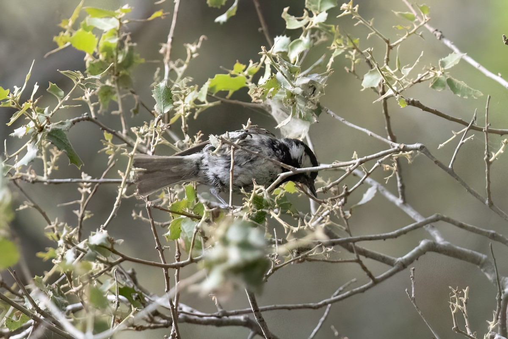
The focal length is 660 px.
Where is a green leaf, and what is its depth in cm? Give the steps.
Pixel: (64, 145)
Endpoints: (51, 129), (81, 166)
Apparent span = √((81 - 51)² + (166 - 129)²) = 48 px
Actual span ≈ 2.4 cm
Depth = focal length × actual span / apparent span = 660 × 2.4 / 48 = 33.0 cm
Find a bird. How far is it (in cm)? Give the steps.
Pixel: (220, 163)
Endpoints: (136, 172), (314, 155)
Apparent span = √((314 - 136)² + (172 - 155)²) = 179 px
Actual span ≈ 11.6 cm
Depth = focal length × actual span / apparent span = 660 × 11.6 / 179 = 42.8 cm
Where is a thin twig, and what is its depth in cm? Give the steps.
Pixel: (487, 157)
Endpoints: (487, 97), (488, 206)
Apparent span = √((488 - 487)² + (206 - 97)²) = 109 px
Actual span ≈ 5.5 cm
Depth = focal length × actual span / apparent span = 660 × 5.5 / 109 = 33.3 cm
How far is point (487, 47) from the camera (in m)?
0.460
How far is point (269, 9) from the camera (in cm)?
56.7
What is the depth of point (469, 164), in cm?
45.0
